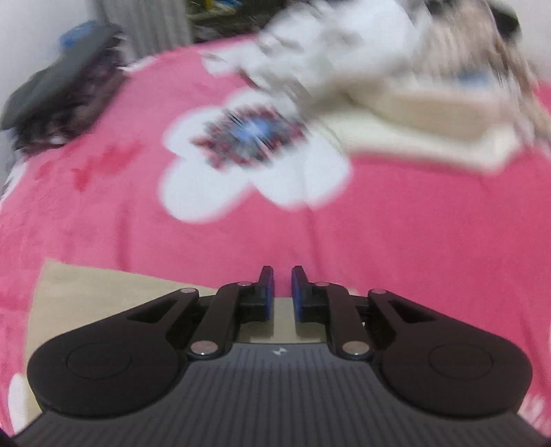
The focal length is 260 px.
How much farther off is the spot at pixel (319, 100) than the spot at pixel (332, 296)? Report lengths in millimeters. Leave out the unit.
192
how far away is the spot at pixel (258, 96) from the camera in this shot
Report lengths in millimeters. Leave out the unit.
369
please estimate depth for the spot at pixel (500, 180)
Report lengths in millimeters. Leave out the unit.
220
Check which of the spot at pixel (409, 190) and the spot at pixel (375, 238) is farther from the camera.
spot at pixel (409, 190)
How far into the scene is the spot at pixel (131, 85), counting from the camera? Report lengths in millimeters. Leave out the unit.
495
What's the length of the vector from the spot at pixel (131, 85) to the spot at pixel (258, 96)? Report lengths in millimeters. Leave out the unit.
379
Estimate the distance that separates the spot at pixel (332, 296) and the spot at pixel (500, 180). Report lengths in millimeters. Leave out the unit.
286
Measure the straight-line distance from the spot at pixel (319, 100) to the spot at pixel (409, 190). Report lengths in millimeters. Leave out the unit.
147
